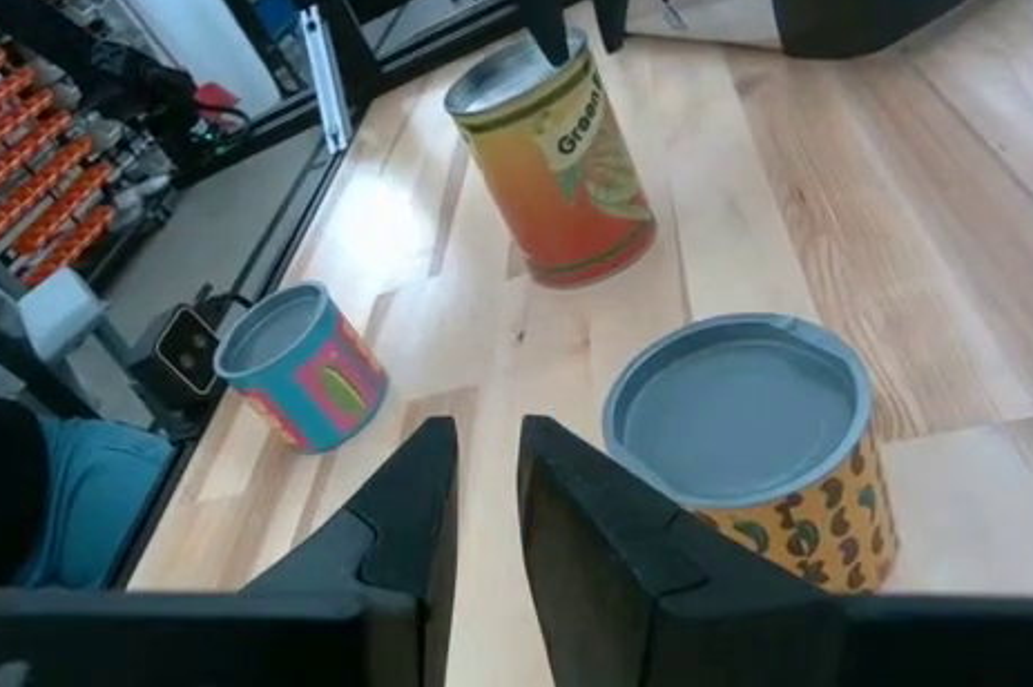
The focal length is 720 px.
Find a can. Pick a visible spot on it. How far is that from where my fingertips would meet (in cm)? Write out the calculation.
Where the fingertips would meet: at (491, 448), depth: about 10.9 cm
Can: at (529, 108), depth: about 30.0 cm
Forward = object depth - fingertip depth = 30.0 - 10.9 = 19.1 cm
Right of the fingertips: about 3.4 cm
Down from the fingertips: about -10.9 cm
Distance = sqrt(forward^2 + right^2 + down^2) = sqrt(19.1^2 + 3.4^2 + (-10.9)^2) = 22.3 cm
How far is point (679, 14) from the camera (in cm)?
48.1
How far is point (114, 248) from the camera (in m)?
3.773
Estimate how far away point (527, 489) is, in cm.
9.5
